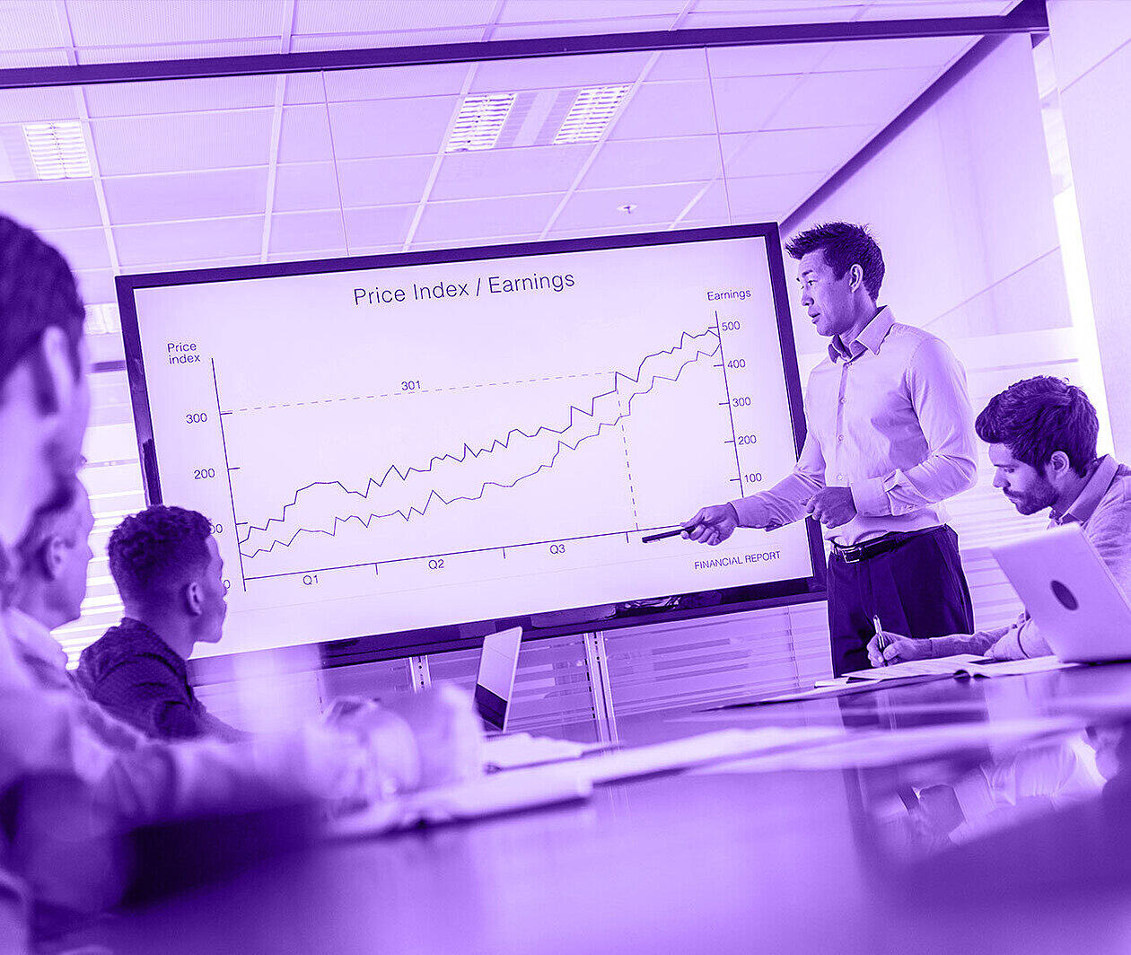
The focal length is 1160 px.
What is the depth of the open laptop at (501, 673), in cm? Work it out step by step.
Edges: (505, 630), (488, 731)
True span ~ 22.1 cm
Span in the image = sqrt((505 - 488)**2 + (731 - 630)**2) = 102 px
Distance = focal length * true span / span in the image = 1160 * 22.1 / 102 = 251.3 cm
